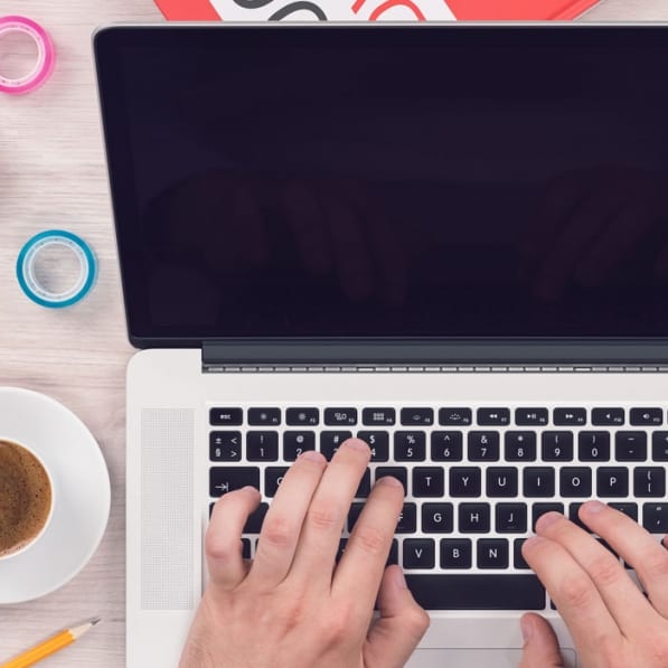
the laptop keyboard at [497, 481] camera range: 71.3cm.
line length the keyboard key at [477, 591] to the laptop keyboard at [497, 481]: 5.7cm.
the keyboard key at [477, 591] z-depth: 71.5cm.
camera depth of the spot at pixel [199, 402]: 71.8cm.
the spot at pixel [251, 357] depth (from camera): 71.8cm.
